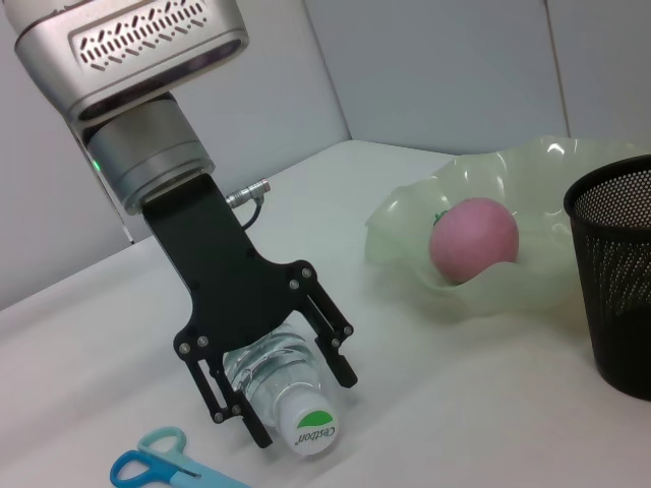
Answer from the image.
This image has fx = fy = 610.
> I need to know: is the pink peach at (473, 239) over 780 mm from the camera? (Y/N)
N
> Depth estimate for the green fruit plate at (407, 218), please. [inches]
About 20.5 in
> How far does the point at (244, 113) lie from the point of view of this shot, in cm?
About 86.2 cm
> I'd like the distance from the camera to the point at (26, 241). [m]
About 0.777 m
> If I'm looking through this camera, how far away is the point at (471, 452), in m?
About 0.329 m
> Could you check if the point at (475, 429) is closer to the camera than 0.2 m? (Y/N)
N
